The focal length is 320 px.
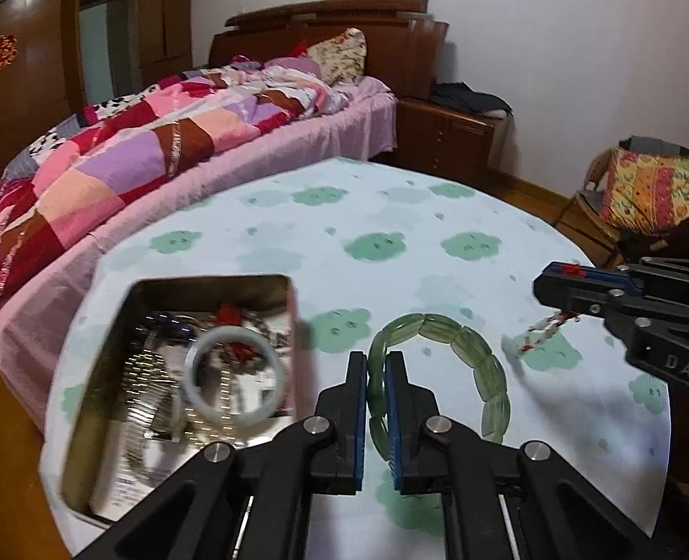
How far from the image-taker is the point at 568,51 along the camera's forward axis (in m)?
1.02

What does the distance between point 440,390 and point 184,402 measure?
17.7cm

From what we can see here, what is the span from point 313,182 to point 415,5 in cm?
161.7

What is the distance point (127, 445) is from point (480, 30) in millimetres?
1991

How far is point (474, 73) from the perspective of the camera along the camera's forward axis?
55.44 inches

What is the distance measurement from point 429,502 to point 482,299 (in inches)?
7.29

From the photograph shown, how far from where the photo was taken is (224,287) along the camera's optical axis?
0.24m

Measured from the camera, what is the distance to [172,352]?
9.11 inches

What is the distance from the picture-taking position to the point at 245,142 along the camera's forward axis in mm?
967

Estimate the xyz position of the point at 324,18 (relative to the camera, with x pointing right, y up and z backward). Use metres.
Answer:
(-0.167, 1.627, -1.525)

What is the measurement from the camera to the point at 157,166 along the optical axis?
29.26 inches

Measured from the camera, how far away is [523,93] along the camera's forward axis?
4.335ft

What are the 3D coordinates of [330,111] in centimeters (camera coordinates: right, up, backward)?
(-7.1, 70.4, -122.1)

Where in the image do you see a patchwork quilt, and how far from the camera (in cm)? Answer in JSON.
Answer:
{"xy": [133, 153], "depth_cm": 69.9}

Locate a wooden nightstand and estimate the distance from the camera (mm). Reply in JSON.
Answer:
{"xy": [448, 137], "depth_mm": 1392}

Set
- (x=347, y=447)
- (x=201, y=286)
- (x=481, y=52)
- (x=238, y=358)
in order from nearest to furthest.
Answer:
(x=347, y=447), (x=238, y=358), (x=201, y=286), (x=481, y=52)

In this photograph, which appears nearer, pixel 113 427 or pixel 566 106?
pixel 113 427

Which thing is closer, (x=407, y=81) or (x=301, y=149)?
(x=301, y=149)

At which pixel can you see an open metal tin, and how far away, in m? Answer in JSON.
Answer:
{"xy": [107, 368], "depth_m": 0.182}

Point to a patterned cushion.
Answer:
(652,189)

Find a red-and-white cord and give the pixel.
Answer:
(542, 333)

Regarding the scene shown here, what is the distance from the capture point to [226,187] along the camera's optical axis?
0.88 m

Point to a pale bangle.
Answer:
[238,373]
